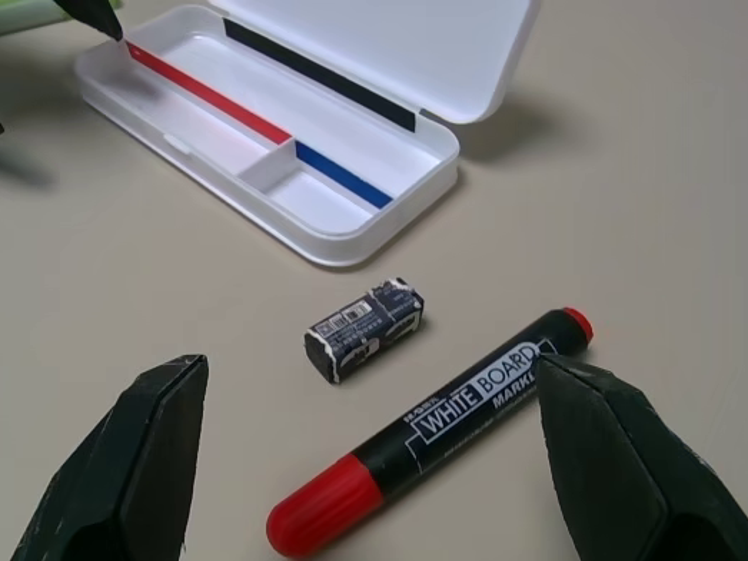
Q: Quick check: width of the red cap?
A: 0.6 inches
Q: What's the overall length of the red cap?
Options: 1.3 inches | 0.8 inches | 2.2 inches
A: 1.3 inches
Q: Camera distance of the red cap?
Options: 15.7 inches | 9.9 inches | 6.2 inches
A: 6.2 inches
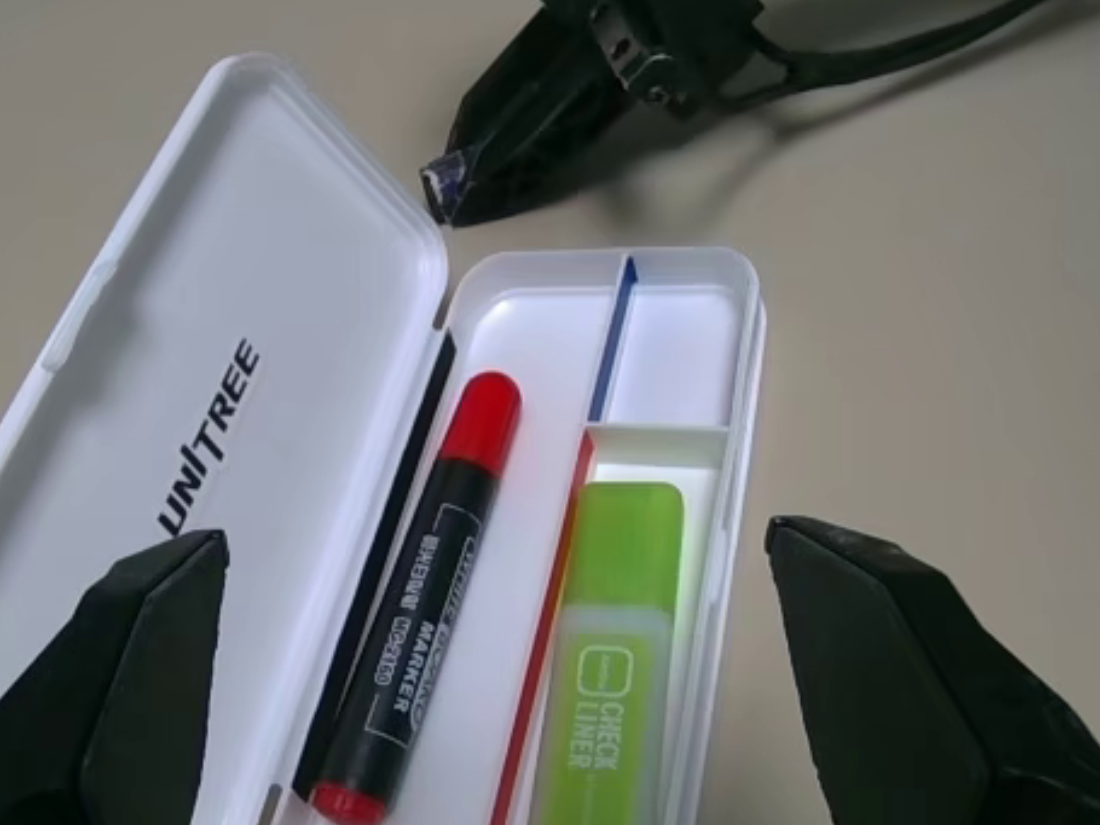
Q: Camera distance of the red cap?
Options: 10.0 inches | 6.5 inches
A: 10.0 inches
